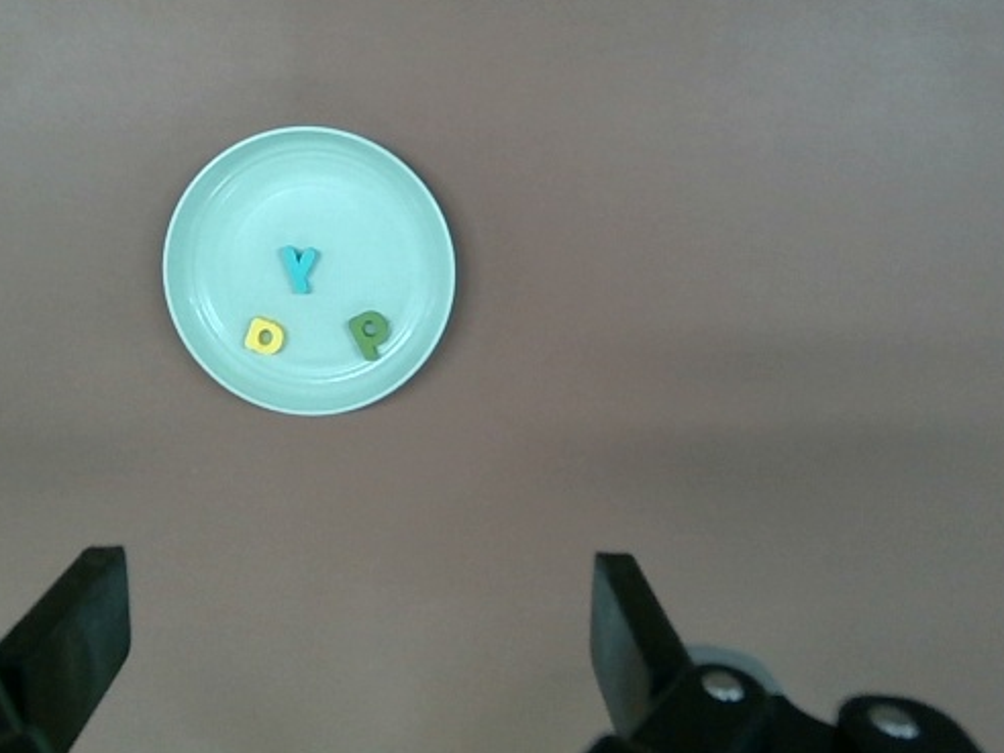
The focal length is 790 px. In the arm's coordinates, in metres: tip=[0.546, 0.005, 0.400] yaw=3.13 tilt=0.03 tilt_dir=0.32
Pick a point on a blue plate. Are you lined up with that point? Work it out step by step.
Blue plate: pixel (307, 331)
Where the gripper would land: (413, 297)
Error right in the image ≈ -0.077 m
Error up in the image ≈ -0.025 m
Image right, in the arm's axes = (cos(yaw), sin(yaw)) = (cos(3.13), sin(3.13)) = (-1.000, 0.012)
Image up, in the arm's axes = (-sin(yaw), cos(yaw)) = (-0.012, -1.000)
Move = error right * image right + error up * image up = -0.077 * (-1.000, 0.012) + (-0.025) * (-0.012, -1.000) = (0.077, 0.024) m
Goal = tip + move = (0.546, 0.005) + (0.077, 0.024) = (0.623, 0.029) m
Distance to move = sqrt(0.077^2 + 0.024^2) = 0.081 m
Lined up (within 0.02 m)? 0.081 >= 0.02, so no
